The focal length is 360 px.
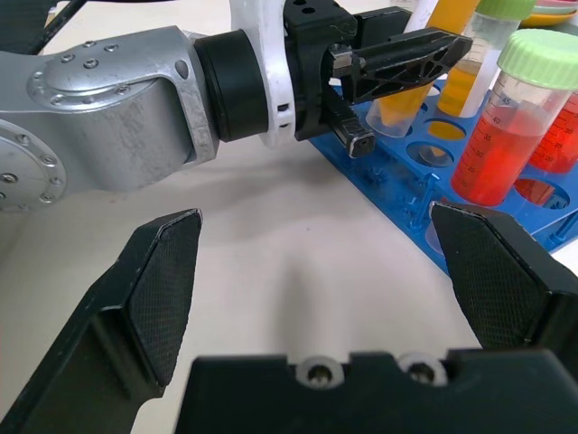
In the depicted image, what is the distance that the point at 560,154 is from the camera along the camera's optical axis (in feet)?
0.670

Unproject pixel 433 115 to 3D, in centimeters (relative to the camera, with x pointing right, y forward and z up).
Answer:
(10.7, 25.3, 7.2)

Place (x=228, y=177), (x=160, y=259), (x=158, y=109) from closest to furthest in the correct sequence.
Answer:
(x=160, y=259)
(x=158, y=109)
(x=228, y=177)

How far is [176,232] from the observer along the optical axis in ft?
0.279

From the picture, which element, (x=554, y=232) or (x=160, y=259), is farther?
(x=554, y=232)

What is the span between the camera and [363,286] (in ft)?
0.630

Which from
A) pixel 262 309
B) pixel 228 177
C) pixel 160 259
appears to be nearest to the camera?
pixel 160 259

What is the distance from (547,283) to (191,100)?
0.414ft

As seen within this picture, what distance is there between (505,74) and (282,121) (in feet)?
0.319

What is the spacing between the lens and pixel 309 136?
19.1cm

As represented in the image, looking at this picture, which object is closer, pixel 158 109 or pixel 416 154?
pixel 158 109

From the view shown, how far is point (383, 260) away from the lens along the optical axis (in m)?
0.206

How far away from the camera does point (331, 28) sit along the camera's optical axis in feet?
0.483

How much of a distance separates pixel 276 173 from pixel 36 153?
0.155 meters

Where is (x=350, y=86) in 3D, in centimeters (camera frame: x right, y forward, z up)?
(3.0, 15.8, 5.8)

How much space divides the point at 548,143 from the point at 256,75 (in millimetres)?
176

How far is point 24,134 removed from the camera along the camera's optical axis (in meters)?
0.125

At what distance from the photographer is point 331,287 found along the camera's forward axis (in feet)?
0.623

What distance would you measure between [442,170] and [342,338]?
0.112 meters

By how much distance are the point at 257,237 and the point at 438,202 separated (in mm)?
126

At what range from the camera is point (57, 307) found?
172mm

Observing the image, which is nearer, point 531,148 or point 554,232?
point 531,148

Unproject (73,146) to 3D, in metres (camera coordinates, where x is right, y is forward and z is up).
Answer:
(-0.078, 0.131, 0.026)
